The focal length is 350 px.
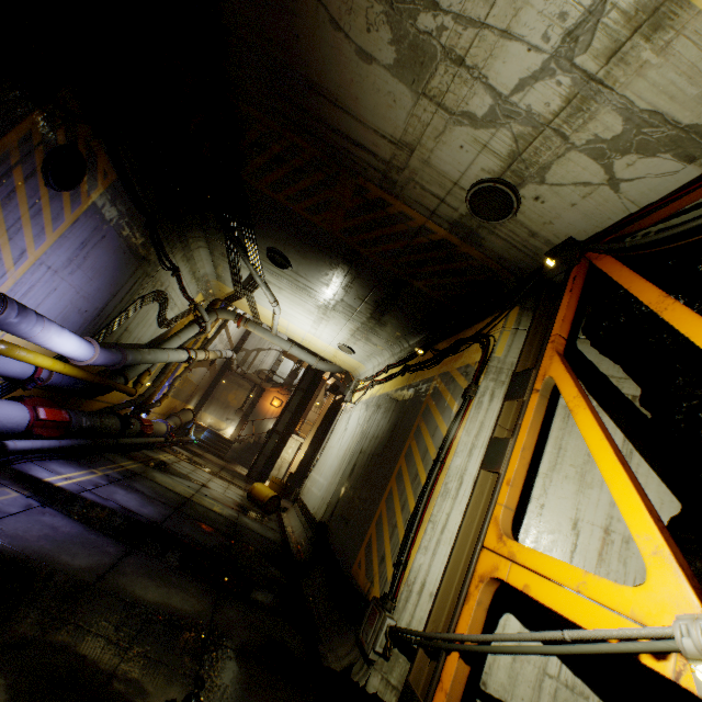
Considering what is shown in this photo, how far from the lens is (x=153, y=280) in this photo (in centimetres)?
1104

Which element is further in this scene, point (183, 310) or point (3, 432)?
point (183, 310)

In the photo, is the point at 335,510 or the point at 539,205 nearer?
the point at 539,205

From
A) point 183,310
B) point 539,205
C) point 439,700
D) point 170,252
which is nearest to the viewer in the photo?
point 439,700

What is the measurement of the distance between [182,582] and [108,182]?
7.68 metres

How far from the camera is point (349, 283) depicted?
10.1m

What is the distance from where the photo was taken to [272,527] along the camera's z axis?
11719 mm

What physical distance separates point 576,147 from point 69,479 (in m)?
10.0

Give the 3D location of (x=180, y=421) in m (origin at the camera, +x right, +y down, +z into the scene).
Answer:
(-9.35, 3.88, 19.25)

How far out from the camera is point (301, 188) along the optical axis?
7461 mm

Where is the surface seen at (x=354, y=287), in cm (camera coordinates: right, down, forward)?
(11, -182, 1014)

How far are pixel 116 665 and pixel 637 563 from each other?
18.2 ft

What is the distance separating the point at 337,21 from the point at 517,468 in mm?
5992

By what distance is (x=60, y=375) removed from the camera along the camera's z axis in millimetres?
8055

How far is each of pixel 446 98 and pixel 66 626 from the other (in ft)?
23.9

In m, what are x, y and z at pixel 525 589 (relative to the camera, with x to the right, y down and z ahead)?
(1.64, 2.23, 3.28)

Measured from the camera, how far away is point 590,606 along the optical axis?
8.91ft

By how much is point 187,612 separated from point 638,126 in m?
8.04

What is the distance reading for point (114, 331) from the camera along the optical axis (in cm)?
1058

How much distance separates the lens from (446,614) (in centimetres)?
418

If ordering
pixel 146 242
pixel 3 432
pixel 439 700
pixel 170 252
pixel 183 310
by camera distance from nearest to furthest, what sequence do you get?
1. pixel 439 700
2. pixel 3 432
3. pixel 146 242
4. pixel 170 252
5. pixel 183 310

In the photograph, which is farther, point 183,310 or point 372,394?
point 183,310

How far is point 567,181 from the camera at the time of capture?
4.81m
